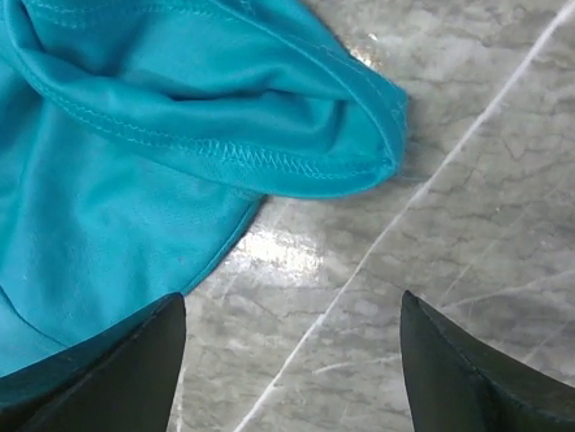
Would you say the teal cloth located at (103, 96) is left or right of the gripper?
left
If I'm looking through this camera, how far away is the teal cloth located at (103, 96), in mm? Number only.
183
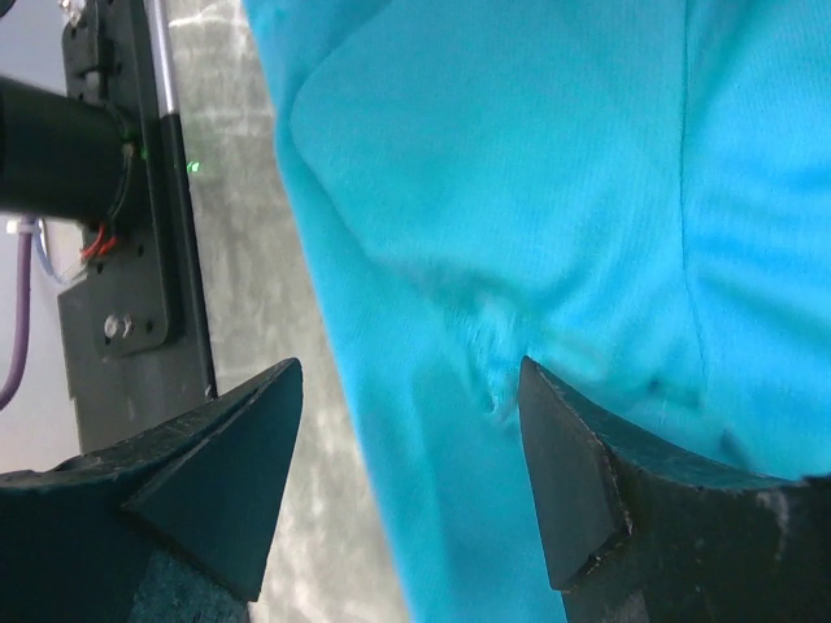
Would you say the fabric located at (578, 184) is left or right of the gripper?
right
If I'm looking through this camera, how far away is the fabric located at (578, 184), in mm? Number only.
141
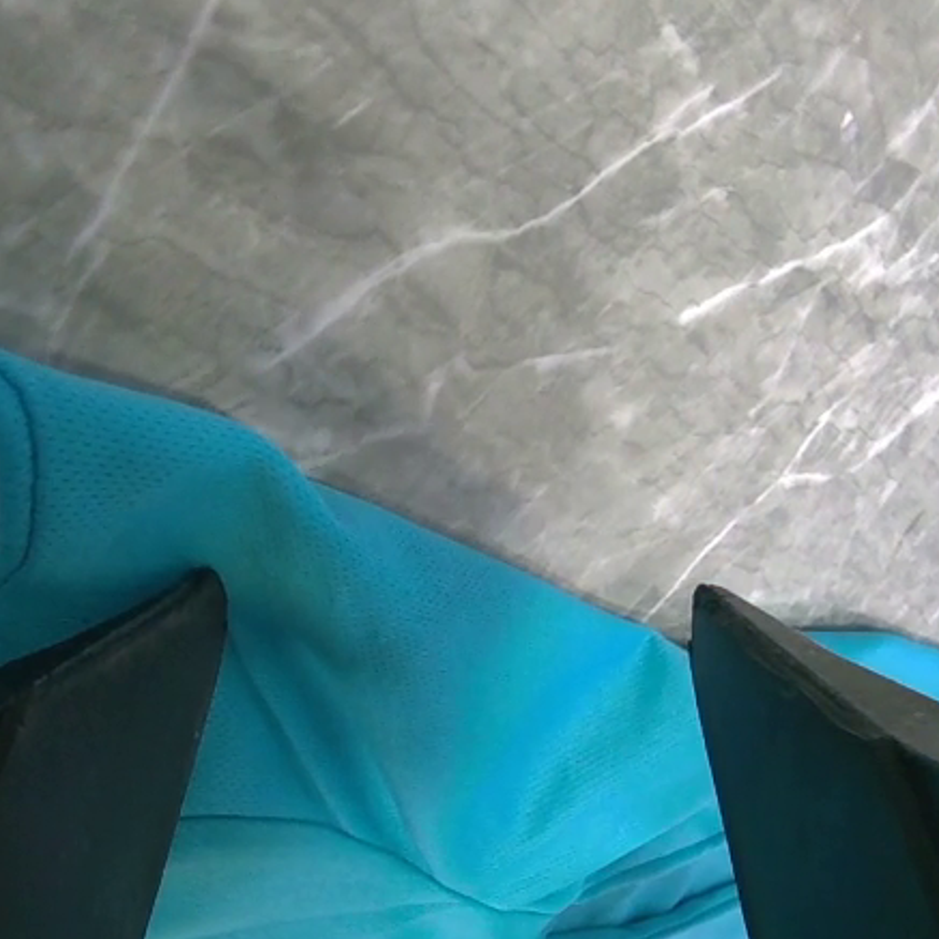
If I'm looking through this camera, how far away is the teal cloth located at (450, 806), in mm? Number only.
200
